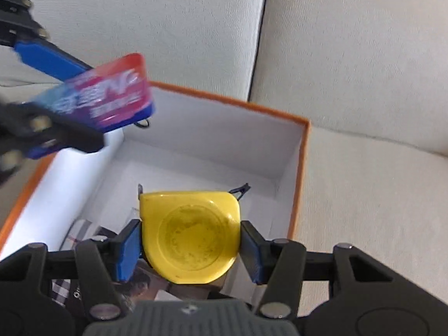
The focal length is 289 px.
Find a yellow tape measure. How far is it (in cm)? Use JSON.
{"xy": [191, 234], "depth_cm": 12.2}
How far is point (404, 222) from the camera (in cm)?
31.6
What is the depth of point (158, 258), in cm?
11.9
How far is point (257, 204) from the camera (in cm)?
33.7
